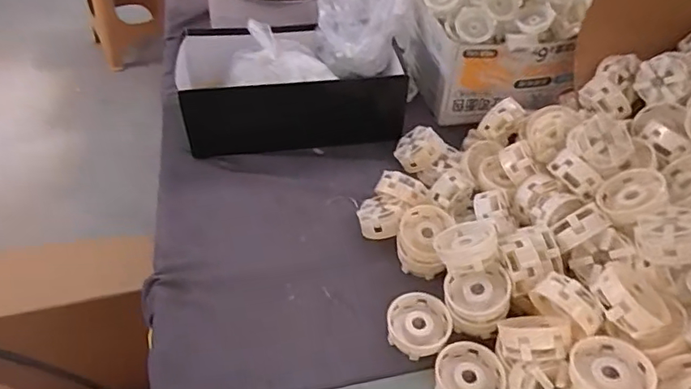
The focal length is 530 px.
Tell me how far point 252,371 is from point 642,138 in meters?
0.524

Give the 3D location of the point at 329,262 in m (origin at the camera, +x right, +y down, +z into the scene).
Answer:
(-0.019, 0.083, 0.648)

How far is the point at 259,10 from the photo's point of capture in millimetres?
1003

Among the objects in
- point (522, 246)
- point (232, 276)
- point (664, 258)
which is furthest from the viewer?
point (232, 276)

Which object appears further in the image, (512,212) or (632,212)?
(512,212)

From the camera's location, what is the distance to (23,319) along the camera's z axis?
37.62 inches

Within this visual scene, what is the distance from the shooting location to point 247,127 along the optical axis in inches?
31.18

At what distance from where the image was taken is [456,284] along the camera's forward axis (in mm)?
590

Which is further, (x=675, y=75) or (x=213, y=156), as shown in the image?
(x=213, y=156)

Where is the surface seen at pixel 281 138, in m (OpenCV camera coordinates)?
(-0.100, -0.086, 0.813)

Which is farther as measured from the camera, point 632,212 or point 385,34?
point 385,34

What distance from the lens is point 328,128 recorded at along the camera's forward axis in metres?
0.808

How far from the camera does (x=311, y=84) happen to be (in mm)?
748

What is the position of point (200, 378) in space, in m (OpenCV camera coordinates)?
(-0.152, 0.193, 0.553)

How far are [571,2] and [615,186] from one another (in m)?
0.319

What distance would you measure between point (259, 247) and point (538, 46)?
0.488 m

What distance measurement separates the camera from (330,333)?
0.589 meters

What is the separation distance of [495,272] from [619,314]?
137 millimetres

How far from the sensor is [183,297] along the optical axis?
615 millimetres

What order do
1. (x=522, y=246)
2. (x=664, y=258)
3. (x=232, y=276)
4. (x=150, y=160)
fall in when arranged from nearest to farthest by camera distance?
(x=664, y=258), (x=522, y=246), (x=232, y=276), (x=150, y=160)

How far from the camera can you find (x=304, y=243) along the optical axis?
66.7 centimetres

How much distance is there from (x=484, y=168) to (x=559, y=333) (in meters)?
0.273

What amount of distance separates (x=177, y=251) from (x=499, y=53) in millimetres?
524
